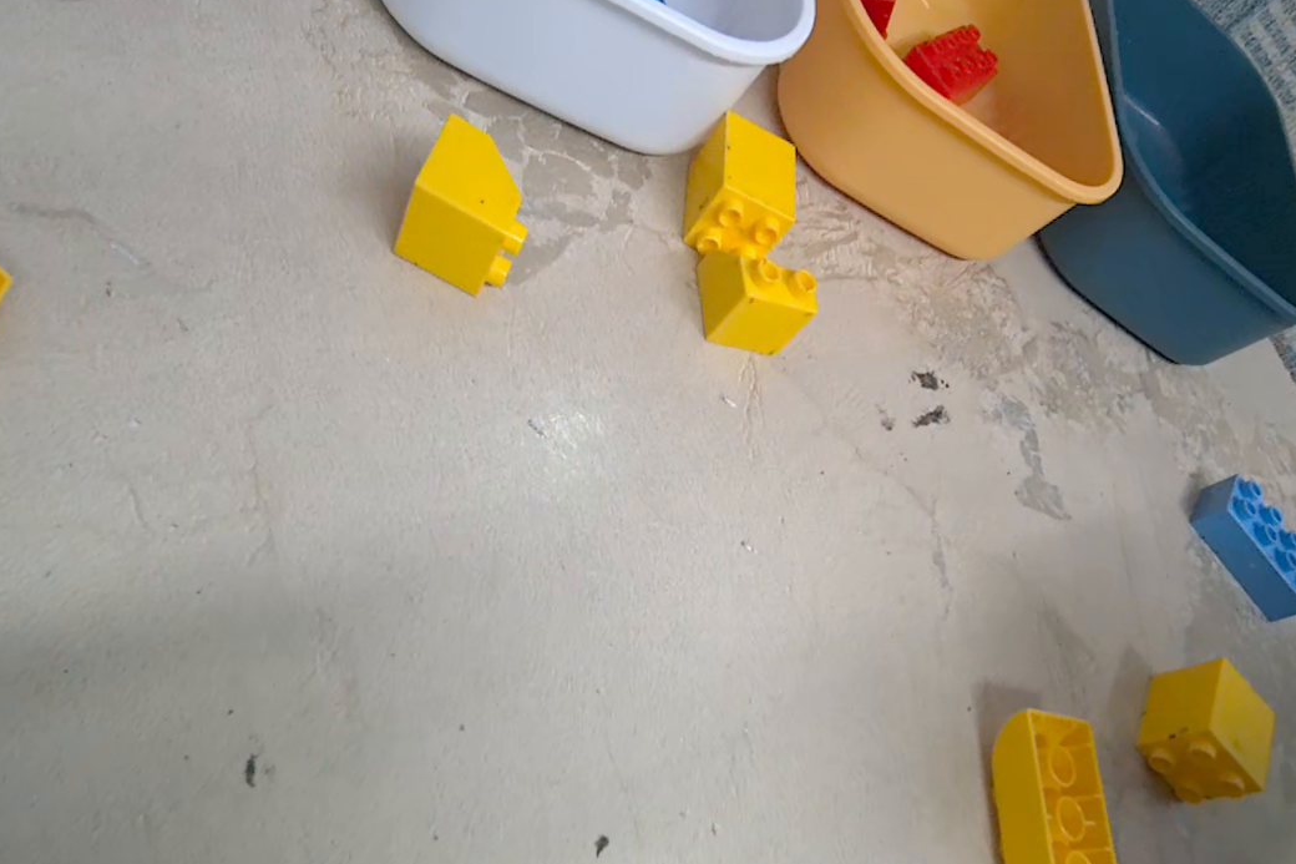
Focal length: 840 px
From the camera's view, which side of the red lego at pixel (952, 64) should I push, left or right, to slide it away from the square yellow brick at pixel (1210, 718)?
right

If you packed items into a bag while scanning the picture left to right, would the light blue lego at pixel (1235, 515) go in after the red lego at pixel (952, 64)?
yes

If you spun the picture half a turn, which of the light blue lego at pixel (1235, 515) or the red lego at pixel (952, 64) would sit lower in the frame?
the red lego

